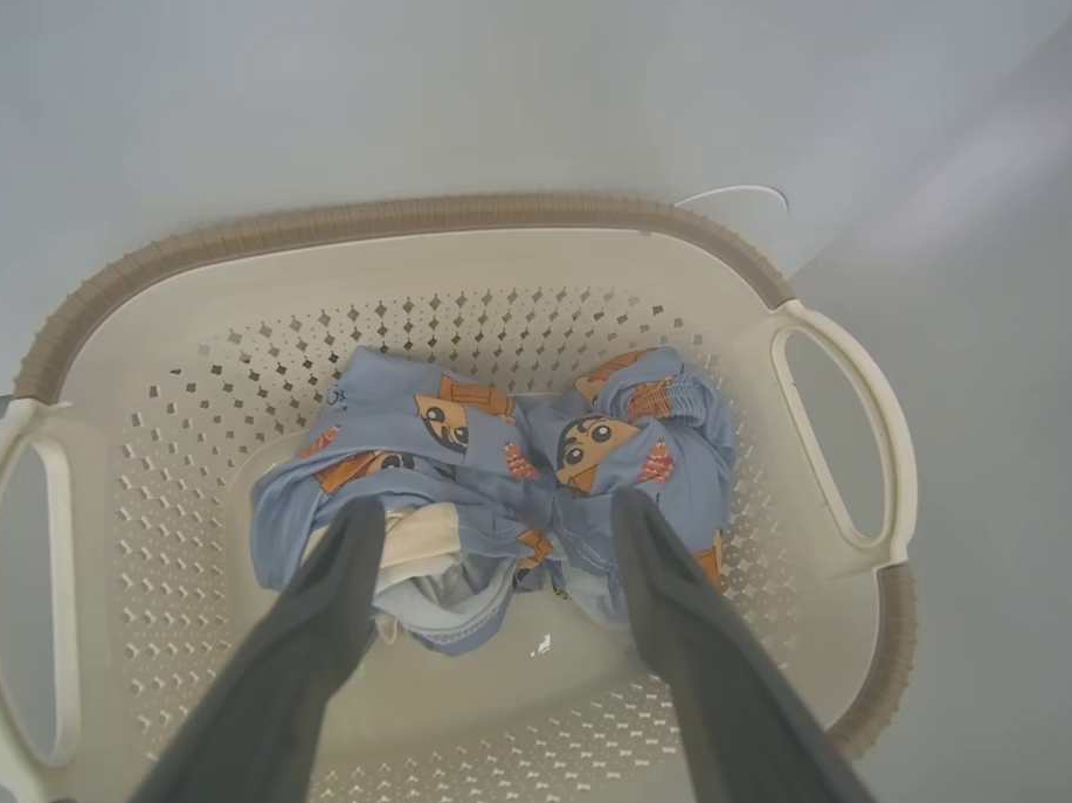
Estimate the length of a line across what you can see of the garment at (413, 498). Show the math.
Actual span ≈ 12.4 cm
Edges: (298, 456), (550, 550)
Span in pixels = √((550 - 298)² + (550 - 456)²) = 269 px
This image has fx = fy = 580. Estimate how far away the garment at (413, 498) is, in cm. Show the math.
Distance = focal length · actual span / span in pixels = 580 · 12.4 / 269 = 26.7 cm
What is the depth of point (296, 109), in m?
0.173
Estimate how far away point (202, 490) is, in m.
0.257
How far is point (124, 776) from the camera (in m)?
0.173
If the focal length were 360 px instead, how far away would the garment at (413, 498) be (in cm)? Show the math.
Distance = focal length · actual span / span in pixels = 360 · 12.4 / 269 = 16.6 cm
